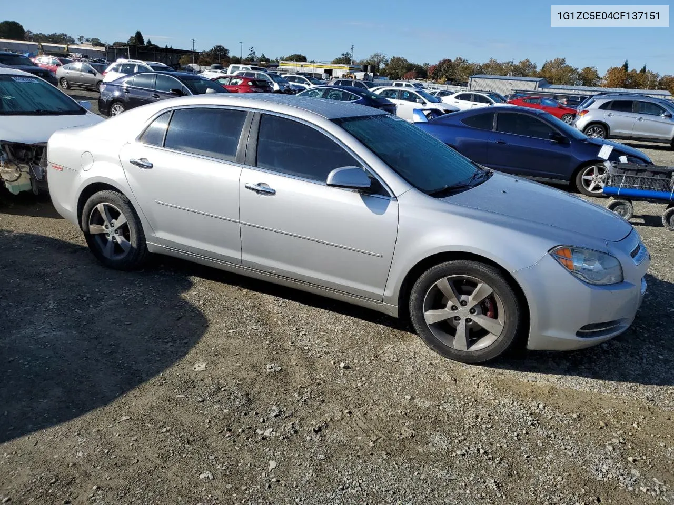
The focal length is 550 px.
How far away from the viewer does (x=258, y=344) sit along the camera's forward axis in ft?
12.7

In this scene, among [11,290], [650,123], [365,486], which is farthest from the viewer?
[650,123]

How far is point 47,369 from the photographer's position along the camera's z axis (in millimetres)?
3449

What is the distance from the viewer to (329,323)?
4.24 m

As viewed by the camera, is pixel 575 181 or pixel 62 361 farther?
pixel 575 181

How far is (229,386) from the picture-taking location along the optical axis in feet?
11.0

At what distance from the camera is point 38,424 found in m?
2.95

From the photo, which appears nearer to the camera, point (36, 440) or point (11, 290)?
point (36, 440)

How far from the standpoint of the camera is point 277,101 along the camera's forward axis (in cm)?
437

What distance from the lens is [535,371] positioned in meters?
3.71

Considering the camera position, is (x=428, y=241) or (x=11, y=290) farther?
(x=11, y=290)

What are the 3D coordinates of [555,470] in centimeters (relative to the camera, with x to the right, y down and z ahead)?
(111, 111, 277)

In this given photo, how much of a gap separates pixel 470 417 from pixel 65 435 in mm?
2228

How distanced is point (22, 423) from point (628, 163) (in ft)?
25.4

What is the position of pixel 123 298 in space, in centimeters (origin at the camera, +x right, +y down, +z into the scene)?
(-175, 38, 447)

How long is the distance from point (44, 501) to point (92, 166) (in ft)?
10.3

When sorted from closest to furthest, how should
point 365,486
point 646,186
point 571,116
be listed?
1. point 365,486
2. point 646,186
3. point 571,116

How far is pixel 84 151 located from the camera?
192 inches

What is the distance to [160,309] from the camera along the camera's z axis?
4.32 m

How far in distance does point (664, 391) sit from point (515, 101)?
23341 mm

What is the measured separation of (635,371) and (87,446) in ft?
11.4

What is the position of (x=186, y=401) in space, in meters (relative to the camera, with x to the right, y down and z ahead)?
(-0.88, 0.87, 3.20)

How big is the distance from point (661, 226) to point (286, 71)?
5267 cm
